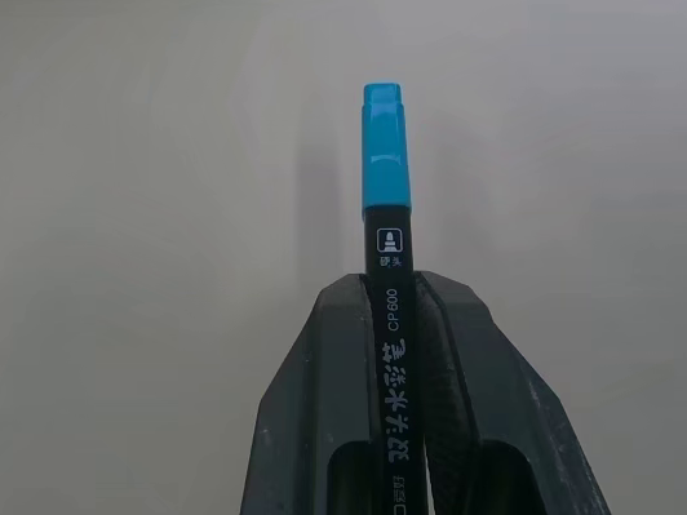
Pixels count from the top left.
Out of point (249, 140) and point (510, 247), the one further from the camera is point (249, 140).
The range from the camera to point (483, 192) is 149 mm.
The depth of point (293, 275) exceeds that of point (379, 337) by 54 mm.
Point (510, 247) and point (404, 456) sit about 78 mm from each other.
Point (279, 373) has a depth from the camera of 71 mm.
